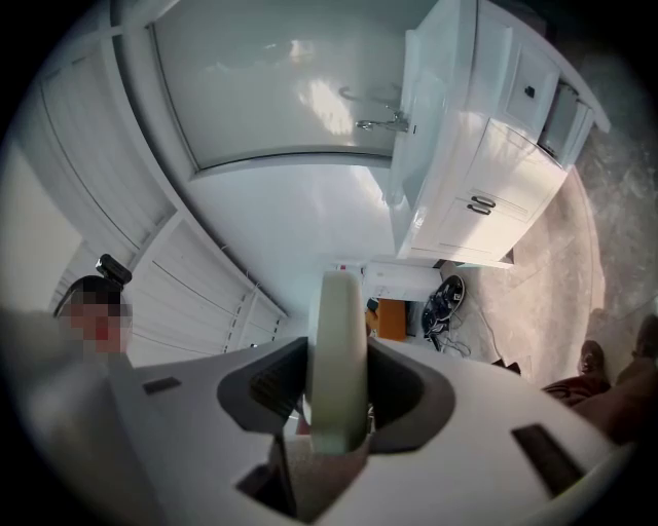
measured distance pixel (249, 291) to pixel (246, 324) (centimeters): 65
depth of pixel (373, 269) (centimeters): 163
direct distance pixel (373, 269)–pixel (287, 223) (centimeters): 100
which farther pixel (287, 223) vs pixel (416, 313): pixel (416, 313)
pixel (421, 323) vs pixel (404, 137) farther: pixel (421, 323)
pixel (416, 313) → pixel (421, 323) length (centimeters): 18
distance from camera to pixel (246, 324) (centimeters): 265
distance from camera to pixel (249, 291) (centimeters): 287
